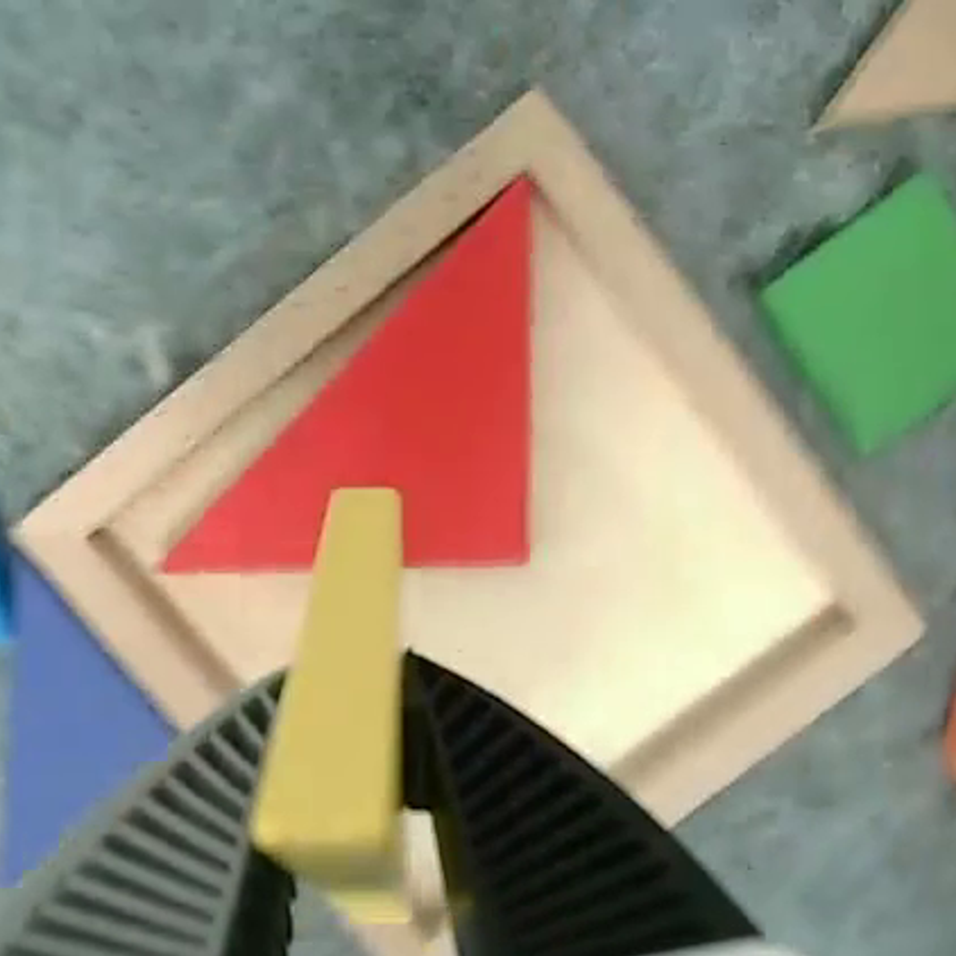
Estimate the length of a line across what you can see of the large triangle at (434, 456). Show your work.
True span ≈ 4.5 cm
Opposite edges: (339, 370), (527, 540)
Span in the image = √((527 − 339)² + (540 − 370)²) = 253 px
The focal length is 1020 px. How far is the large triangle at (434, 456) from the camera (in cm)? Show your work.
Depth = focal length × true span / span in the image = 1020 × 4.5 / 253 = 18.1 cm
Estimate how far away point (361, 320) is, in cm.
18.3
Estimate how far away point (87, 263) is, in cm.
18.4
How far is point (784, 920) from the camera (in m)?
0.205
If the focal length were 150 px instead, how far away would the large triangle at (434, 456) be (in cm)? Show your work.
Depth = focal length × true span / span in the image = 150 × 4.5 / 253 = 2.7 cm
